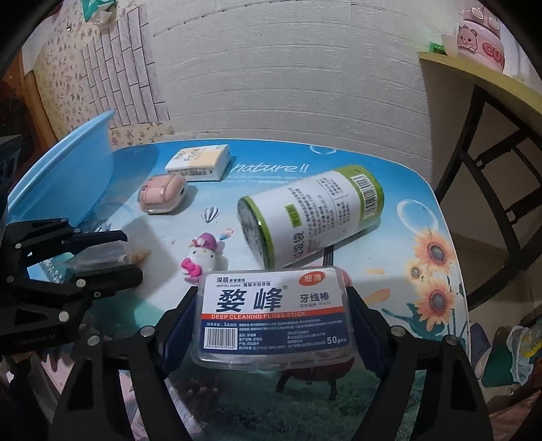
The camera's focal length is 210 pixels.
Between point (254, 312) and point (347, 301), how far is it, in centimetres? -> About 4.6 centimetres.
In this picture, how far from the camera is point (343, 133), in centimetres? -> About 59.7 centimetres.
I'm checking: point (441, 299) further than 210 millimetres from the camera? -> No.
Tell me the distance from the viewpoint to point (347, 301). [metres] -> About 0.096 metres.
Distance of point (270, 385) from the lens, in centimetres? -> About 9.0 centimetres.
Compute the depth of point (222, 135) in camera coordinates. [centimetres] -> About 73.3 centimetres.
